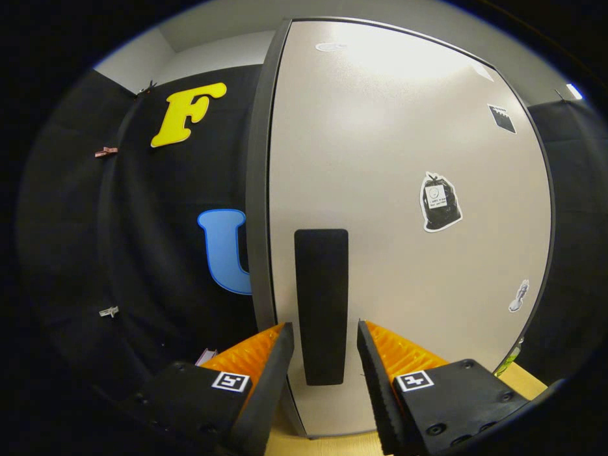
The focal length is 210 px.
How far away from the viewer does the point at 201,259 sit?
604 mm

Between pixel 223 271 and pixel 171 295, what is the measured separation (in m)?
0.242

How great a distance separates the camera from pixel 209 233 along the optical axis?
587 mm

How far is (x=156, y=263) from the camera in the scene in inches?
23.10

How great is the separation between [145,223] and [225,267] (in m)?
0.340

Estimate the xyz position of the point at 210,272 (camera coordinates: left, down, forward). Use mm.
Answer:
(293, 152, 605)

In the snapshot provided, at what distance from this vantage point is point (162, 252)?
0.589m

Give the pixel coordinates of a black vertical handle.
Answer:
(321, 306)

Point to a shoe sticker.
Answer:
(519, 296)

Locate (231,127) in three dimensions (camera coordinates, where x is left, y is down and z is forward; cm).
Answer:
(24.0, -36.8, 58.3)

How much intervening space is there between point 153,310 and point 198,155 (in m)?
0.644

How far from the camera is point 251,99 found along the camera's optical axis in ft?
1.918

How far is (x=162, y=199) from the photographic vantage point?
0.579m

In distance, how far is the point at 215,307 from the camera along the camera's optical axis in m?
0.617

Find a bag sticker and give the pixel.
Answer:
(441, 202)

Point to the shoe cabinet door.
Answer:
[405,209]

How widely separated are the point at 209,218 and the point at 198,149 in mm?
258

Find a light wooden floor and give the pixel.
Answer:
[328, 445]

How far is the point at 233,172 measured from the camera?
23.23 inches
